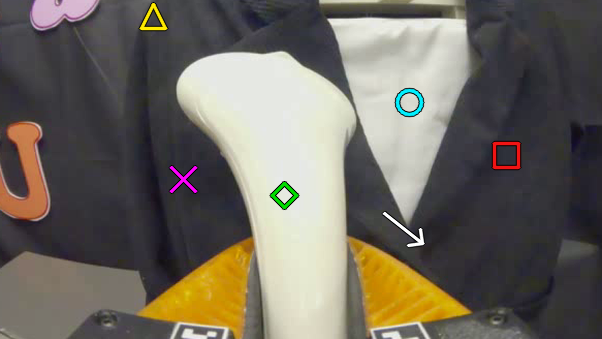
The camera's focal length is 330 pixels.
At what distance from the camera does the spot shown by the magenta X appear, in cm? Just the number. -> 22.5
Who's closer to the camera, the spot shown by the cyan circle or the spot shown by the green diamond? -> spot shown by the green diamond
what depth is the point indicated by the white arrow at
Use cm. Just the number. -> 23.0
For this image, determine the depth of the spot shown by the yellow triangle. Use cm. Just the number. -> 21.6
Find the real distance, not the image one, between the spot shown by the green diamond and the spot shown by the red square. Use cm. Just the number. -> 20.0
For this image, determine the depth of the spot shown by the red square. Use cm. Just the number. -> 22.9
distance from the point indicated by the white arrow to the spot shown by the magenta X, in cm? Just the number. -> 17.9
